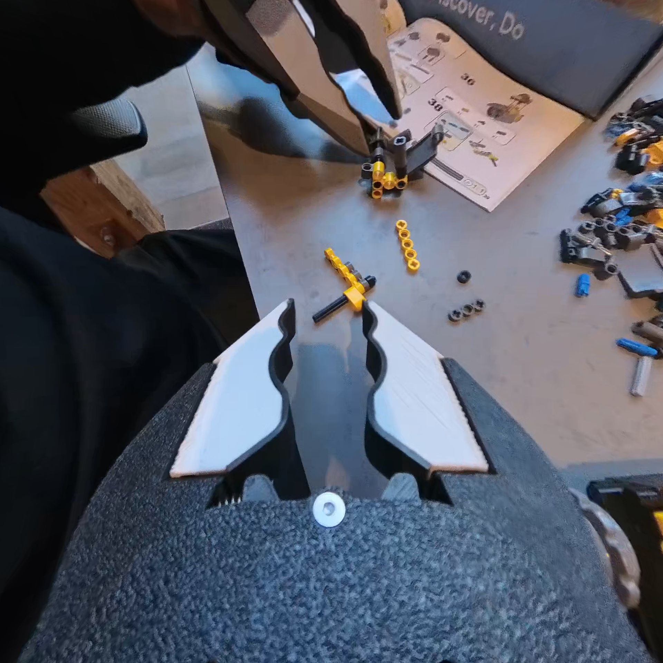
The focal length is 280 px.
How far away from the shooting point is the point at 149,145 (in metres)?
1.21

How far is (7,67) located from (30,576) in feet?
1.03

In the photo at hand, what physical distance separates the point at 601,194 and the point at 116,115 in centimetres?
42.9

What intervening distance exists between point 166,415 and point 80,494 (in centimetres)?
10.5

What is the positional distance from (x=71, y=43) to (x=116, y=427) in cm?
26.5

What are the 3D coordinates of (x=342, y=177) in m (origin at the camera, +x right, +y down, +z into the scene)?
(0.009, -0.117, 0.211)

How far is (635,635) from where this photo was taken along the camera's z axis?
1.63 inches

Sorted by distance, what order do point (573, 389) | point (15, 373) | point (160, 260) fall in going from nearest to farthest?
point (15, 373) → point (573, 389) → point (160, 260)

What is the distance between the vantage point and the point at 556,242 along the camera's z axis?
0.608 feet

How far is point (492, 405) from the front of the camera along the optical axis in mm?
78

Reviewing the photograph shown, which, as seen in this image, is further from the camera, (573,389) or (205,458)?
(573,389)

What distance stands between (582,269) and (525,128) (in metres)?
0.13

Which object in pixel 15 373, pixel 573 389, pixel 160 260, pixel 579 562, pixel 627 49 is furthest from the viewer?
pixel 160 260

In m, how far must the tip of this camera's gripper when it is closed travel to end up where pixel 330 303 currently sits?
0.02

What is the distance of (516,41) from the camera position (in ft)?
0.72

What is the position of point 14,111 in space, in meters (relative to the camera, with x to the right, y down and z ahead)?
(-0.249, -0.173, 0.219)

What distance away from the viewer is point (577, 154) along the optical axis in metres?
0.21

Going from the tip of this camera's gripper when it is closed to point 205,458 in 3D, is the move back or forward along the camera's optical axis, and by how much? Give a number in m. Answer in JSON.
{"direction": "back", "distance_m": 0.089}

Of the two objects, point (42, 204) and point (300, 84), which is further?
point (42, 204)

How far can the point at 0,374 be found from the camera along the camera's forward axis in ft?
0.39

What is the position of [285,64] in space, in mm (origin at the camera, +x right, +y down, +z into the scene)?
(-26, -152, 158)

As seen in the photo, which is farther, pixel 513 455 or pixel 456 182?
pixel 456 182

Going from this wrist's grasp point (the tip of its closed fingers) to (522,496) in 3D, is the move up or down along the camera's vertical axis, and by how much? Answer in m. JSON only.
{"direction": "down", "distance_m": 0.048}

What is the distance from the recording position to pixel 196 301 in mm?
294

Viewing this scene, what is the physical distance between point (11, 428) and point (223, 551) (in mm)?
135

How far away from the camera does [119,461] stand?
6.3 cm

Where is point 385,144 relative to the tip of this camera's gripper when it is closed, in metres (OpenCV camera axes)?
(0.041, -0.124, 0.052)
